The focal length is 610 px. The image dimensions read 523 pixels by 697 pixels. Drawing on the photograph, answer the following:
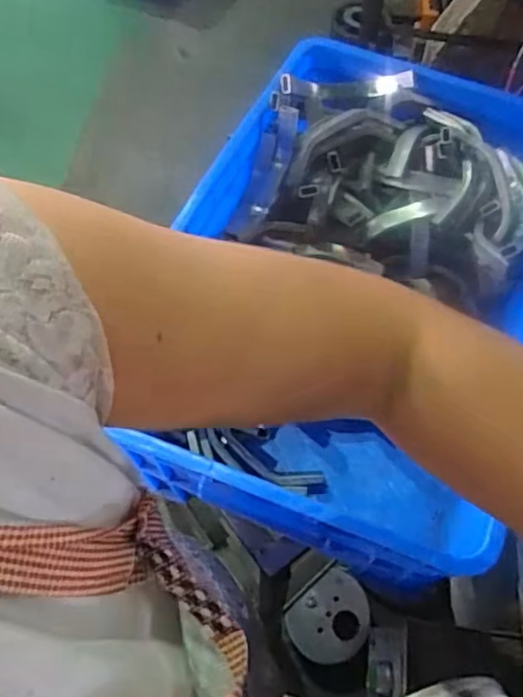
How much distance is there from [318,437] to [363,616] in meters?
0.607

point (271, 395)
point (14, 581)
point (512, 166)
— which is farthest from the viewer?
point (512, 166)

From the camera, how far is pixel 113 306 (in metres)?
0.207

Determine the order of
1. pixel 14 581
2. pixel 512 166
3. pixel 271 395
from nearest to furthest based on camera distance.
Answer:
pixel 14 581
pixel 271 395
pixel 512 166

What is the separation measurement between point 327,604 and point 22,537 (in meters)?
1.088

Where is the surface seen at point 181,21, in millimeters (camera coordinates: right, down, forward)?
(-274, -1120, 1995)

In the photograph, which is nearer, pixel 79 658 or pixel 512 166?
pixel 79 658

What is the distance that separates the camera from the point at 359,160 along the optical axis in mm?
679

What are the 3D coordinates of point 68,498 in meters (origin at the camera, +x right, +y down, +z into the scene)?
(-0.061, 0.047, 0.202)

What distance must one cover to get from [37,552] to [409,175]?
58.3 centimetres

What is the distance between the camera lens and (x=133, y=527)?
0.800 feet

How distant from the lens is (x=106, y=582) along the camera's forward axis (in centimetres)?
22.5

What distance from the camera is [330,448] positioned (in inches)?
27.25

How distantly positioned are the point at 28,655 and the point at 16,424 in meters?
0.063

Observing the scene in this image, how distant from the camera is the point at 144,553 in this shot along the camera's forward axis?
0.248 m

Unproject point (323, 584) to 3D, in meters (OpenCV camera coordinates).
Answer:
(0.118, 0.433, 1.179)

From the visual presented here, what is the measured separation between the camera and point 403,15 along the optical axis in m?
1.856

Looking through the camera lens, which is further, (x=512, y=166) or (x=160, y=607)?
(x=512, y=166)

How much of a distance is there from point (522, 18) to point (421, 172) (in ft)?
3.669

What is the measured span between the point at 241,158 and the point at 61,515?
1.691 ft

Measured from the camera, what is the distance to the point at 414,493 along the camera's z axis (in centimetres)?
66.1

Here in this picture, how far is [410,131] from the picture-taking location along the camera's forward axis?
2.174 feet
